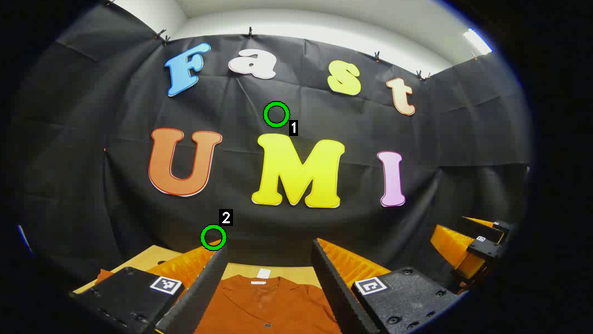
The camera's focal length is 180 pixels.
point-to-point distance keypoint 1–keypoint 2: 59.5 cm
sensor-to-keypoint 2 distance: 57.7 cm
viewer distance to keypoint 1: 65.5 cm
